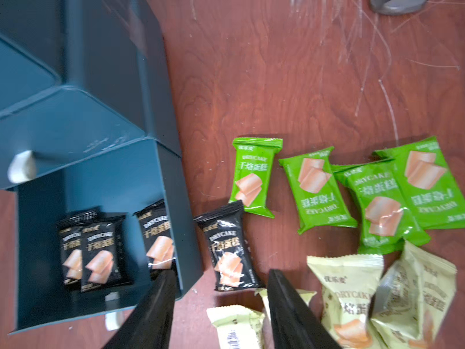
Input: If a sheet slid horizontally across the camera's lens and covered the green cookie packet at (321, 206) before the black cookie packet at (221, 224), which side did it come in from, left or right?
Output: right
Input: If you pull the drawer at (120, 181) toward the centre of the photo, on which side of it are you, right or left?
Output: right
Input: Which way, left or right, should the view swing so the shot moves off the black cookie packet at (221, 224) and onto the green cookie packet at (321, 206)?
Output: right
